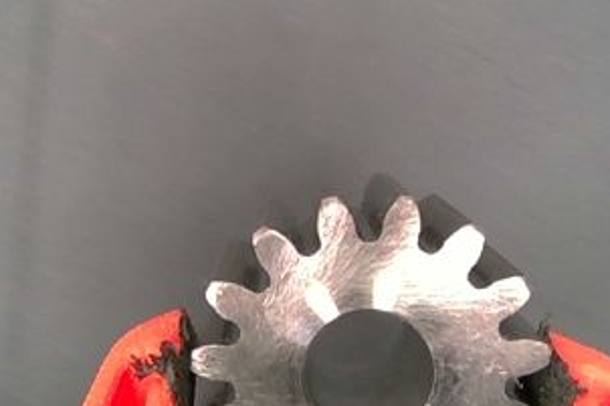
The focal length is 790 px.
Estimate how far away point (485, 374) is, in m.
0.087
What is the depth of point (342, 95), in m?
0.190
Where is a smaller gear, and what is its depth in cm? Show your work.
Location: (366, 368)
Opposite edges: (233, 341), (511, 394)
Size in the image = sqrt((511 - 233)^2 + (394 - 341)^2) = 283 px
Actual size: about 3.1 cm
Distance = focal length * actual size / size in the image = 790 * 3.1 / 283 = 8.7 cm
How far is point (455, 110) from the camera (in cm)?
19.2
